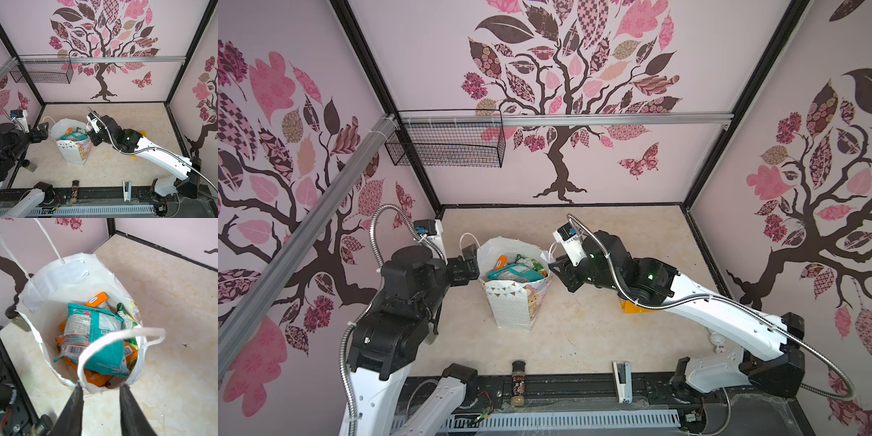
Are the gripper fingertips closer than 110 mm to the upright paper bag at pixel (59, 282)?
no
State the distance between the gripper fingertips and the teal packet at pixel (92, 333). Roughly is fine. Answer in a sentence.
Measured from the fingertips, the teal packet at pixel (92, 333) is 163 mm away.
